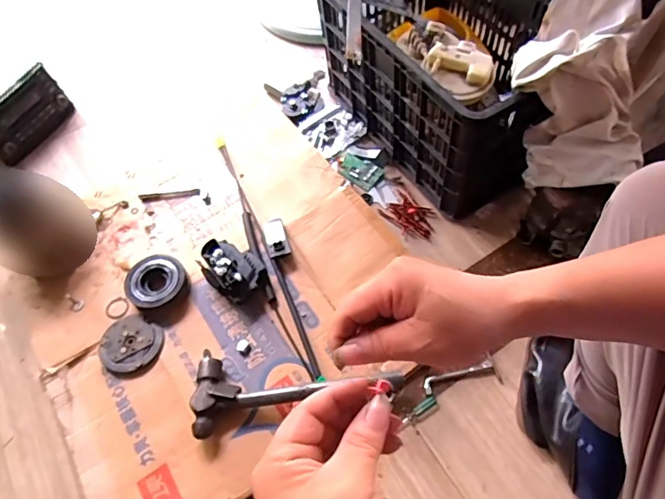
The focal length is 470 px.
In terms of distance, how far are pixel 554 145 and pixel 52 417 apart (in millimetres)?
914

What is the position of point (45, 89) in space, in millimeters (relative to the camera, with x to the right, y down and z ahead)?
(-640, -359, 1105)

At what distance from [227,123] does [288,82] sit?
17.5 centimetres

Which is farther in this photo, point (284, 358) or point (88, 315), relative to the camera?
point (88, 315)

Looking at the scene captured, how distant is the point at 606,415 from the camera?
524 millimetres

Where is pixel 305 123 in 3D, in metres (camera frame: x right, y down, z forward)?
(-0.059, -0.277, 1.044)

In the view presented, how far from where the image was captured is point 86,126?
114.5cm

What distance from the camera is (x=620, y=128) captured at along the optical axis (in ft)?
2.346

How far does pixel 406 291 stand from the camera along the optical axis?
297 mm

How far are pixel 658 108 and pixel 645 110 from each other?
30mm

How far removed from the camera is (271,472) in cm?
26.2

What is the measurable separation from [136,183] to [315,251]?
43.1 cm

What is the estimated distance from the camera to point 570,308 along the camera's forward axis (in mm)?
294

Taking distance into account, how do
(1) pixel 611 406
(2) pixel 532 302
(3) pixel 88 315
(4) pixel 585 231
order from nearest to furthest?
(2) pixel 532 302 < (1) pixel 611 406 < (4) pixel 585 231 < (3) pixel 88 315

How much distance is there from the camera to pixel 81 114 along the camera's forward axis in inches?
45.93

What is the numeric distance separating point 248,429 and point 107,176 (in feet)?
2.085

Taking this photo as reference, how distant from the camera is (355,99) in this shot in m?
1.011

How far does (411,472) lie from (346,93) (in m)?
0.764

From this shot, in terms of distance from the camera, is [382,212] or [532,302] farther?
[382,212]

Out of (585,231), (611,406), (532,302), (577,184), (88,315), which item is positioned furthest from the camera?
(88,315)

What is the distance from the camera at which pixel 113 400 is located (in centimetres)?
79.5

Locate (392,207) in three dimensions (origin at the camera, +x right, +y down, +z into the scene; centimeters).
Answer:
(12.1, -8.4, 93.5)

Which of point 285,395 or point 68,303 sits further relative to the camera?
point 68,303
